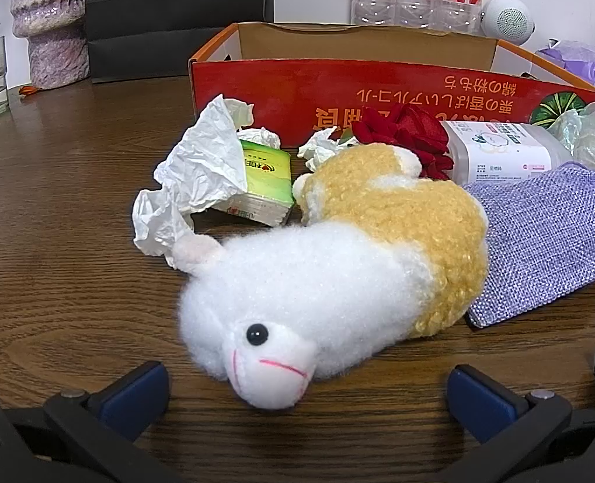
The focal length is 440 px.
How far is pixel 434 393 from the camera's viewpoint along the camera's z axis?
14.7 cm

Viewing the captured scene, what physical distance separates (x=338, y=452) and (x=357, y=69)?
0.240 meters

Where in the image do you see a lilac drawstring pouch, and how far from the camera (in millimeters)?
[563,233], 174 millimeters

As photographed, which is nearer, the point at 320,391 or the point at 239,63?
the point at 320,391

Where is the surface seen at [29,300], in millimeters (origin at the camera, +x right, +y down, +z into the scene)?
(-135, 28, 187)

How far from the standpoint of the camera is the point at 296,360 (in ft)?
0.399

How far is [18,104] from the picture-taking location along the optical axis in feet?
1.640

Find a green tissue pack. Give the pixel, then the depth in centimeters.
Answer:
(263,179), 23.0 centimeters

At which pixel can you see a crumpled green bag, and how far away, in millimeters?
(593,133), 253 millimeters

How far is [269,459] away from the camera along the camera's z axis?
5.02 inches

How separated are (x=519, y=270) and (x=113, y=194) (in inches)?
9.59

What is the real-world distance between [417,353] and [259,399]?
73mm

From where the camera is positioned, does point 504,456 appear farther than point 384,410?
No

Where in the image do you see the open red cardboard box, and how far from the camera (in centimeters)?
(395, 89), 28.7 centimeters

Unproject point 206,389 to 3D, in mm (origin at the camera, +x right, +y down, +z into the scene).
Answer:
(-33, 54, 150)

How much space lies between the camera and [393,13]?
0.536 m

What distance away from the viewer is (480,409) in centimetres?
10.9

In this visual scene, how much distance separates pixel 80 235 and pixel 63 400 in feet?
0.549

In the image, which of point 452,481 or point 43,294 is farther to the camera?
point 43,294

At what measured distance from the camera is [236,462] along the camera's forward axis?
0.415 feet

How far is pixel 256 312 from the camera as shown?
127mm
